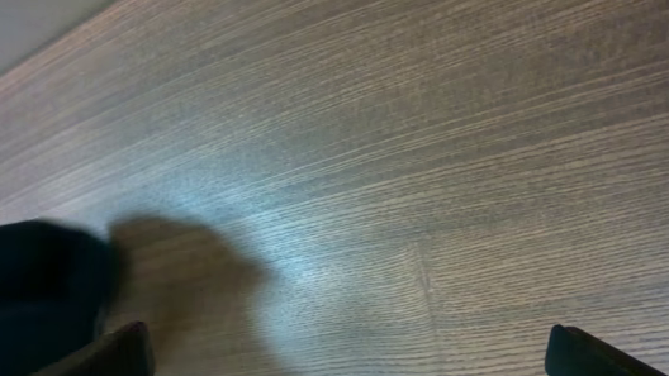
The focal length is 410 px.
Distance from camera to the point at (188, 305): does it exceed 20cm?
yes
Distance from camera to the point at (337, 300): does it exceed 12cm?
yes
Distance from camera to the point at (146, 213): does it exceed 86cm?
no
